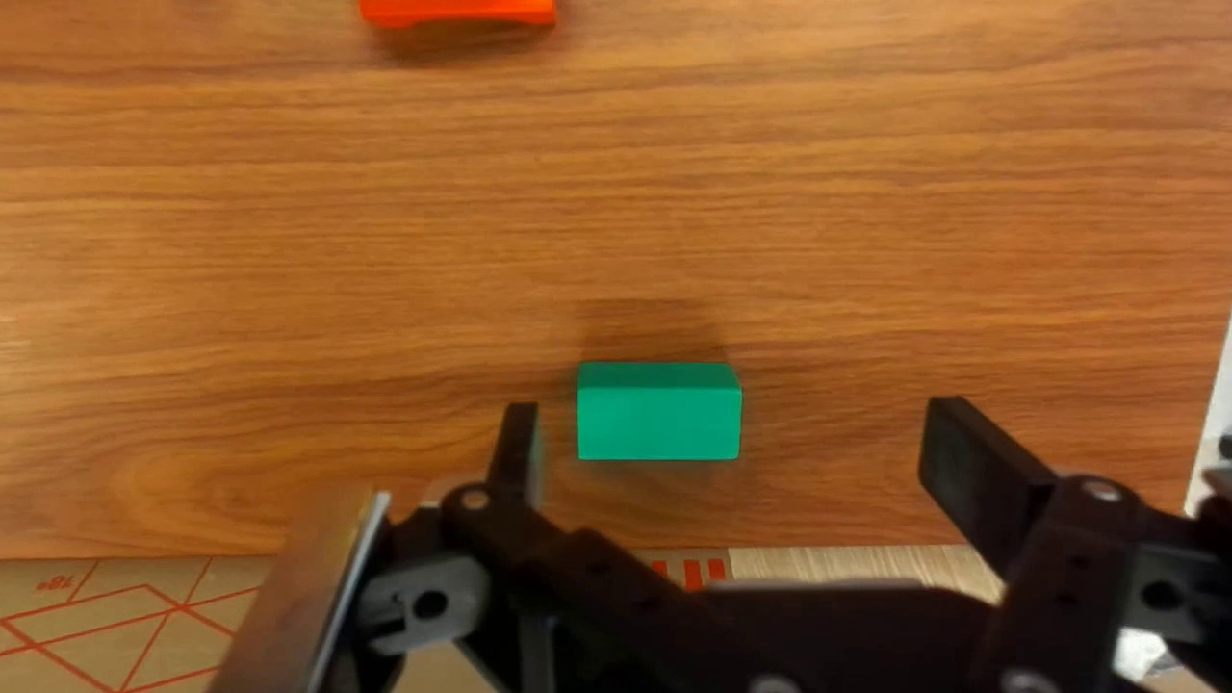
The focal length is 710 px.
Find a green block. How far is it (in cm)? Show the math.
Position in the image: (656, 407)
Endpoints: (577, 410), (740, 410)
Size in the image = 740 − 577 = 163 px
True size ≈ 6.1 cm
Depth = focal length × true size / size in the image = 710 × 6.1 / 163 = 26.6 cm
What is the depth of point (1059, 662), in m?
0.07
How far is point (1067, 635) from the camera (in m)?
0.08
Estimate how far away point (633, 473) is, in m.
0.30
